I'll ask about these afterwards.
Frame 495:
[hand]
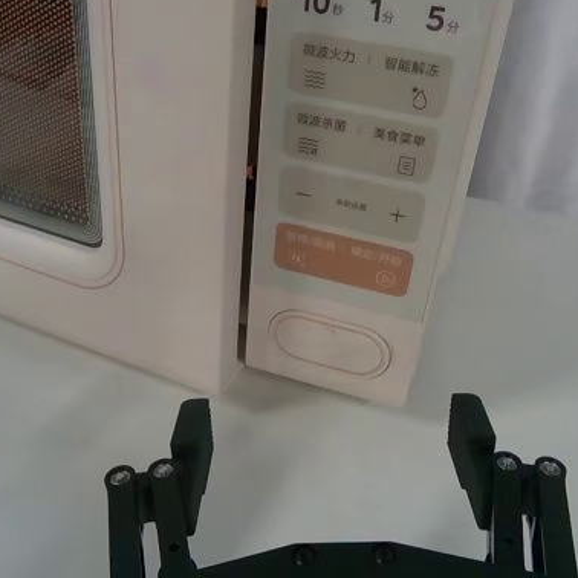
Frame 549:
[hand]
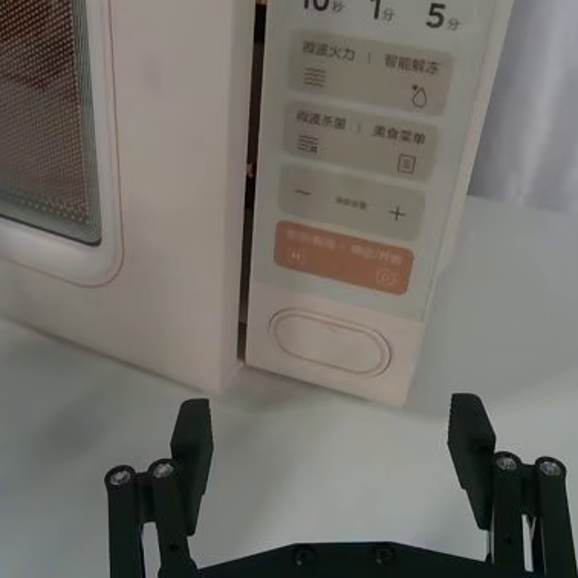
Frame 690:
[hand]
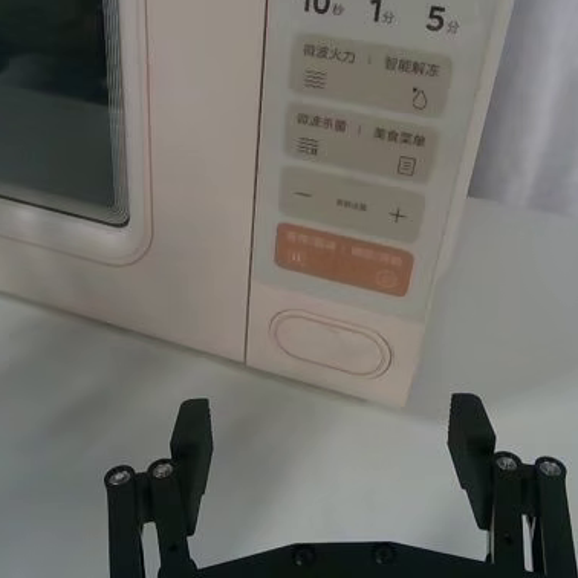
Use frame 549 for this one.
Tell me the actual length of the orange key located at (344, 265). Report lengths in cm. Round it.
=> 6 cm.
